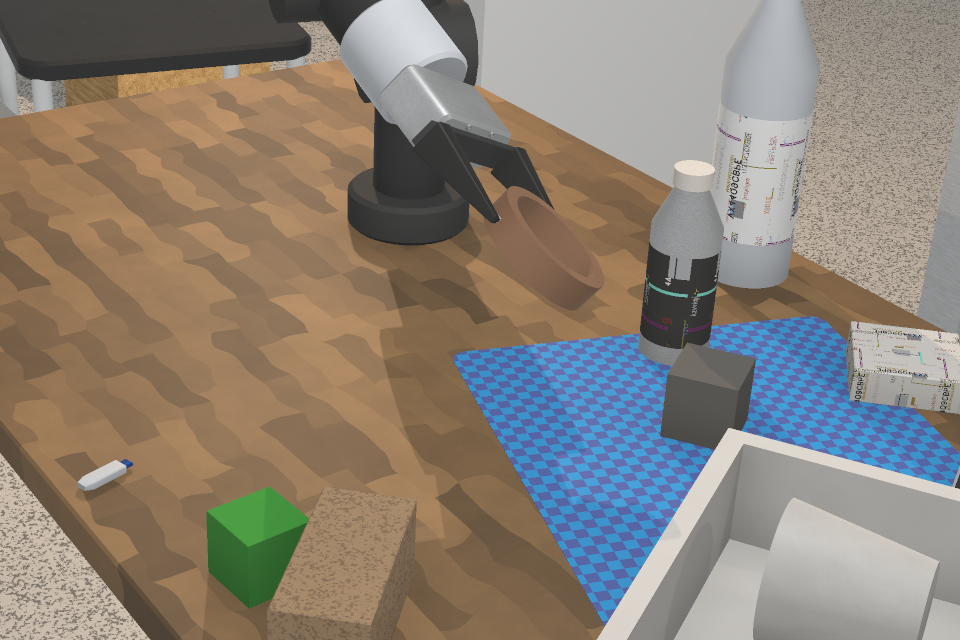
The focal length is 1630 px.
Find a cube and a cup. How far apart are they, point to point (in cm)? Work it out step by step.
Cube: at (253, 543), depth ~ 94.5 cm
Cup: at (841, 582), depth ~ 89.6 cm
Gap in the image plane ~ 33.0 cm
Depth gap = 94.5 - 89.6 = 4.9 cm
Total distance = sqrt(gap in the image plane**2 + depth gap**2) = sqrt(33.0**2 + 4.9**2) = 33.4 cm
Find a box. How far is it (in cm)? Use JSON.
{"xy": [347, 570], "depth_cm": 90.7}
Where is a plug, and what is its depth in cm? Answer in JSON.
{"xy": [104, 475], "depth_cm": 106.9}
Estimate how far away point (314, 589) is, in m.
0.890
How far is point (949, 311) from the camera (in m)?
2.612
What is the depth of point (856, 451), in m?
1.151
